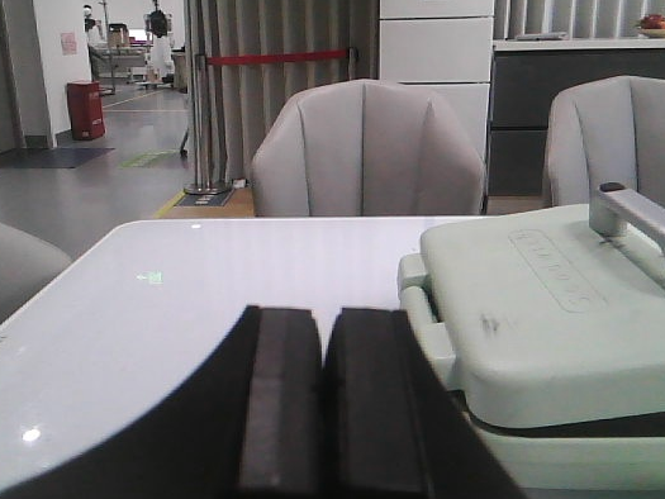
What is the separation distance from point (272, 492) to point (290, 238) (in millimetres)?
788

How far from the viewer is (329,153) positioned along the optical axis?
1.353 meters

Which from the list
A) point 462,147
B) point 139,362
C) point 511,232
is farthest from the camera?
point 462,147

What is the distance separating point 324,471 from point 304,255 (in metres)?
0.722

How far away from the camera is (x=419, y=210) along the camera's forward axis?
136.7 cm

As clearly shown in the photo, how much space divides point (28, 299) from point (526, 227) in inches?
22.52

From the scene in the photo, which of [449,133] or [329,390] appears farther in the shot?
[449,133]

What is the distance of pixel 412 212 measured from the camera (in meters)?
1.387

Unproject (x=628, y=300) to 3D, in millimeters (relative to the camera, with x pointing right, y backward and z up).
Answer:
(178, -381, -30)

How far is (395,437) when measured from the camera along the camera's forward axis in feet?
0.265

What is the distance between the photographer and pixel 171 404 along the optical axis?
0.271 ft

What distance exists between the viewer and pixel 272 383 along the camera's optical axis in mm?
92

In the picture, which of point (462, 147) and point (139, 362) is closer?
point (139, 362)

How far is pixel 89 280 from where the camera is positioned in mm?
734

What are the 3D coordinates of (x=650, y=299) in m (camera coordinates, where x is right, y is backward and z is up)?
(0.190, -0.378, -0.029)

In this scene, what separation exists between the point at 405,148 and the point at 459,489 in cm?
131.2

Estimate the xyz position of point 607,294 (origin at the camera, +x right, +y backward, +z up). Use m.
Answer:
(0.170, -0.391, -0.027)

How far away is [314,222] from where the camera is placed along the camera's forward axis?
928mm

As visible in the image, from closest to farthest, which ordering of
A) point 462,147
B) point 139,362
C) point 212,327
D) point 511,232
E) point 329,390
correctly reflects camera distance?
point 329,390 < point 511,232 < point 139,362 < point 212,327 < point 462,147

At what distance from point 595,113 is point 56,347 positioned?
118.7cm

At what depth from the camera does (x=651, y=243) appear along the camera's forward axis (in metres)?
0.436

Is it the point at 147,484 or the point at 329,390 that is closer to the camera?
the point at 147,484

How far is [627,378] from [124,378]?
1.261ft
